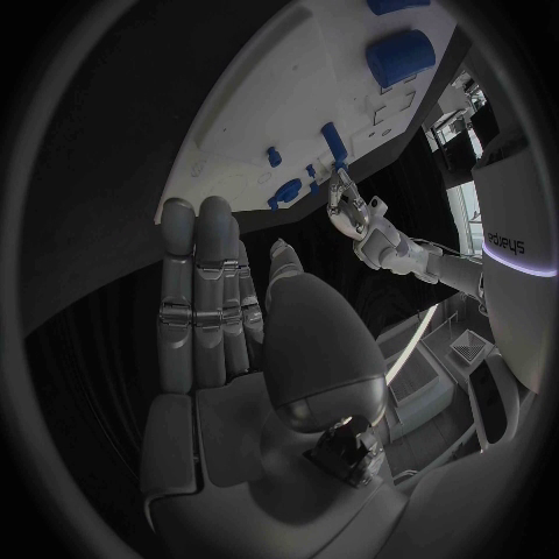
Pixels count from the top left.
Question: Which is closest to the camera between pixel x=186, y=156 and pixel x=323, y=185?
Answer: pixel x=186, y=156

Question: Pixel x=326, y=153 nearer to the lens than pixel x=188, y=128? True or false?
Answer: false

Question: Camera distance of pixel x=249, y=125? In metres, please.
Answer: 0.100m

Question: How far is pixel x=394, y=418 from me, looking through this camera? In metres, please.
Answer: 1.353m

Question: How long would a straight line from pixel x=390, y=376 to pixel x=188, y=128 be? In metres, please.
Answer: 1.753m

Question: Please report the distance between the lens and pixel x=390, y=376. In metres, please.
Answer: 1.121m

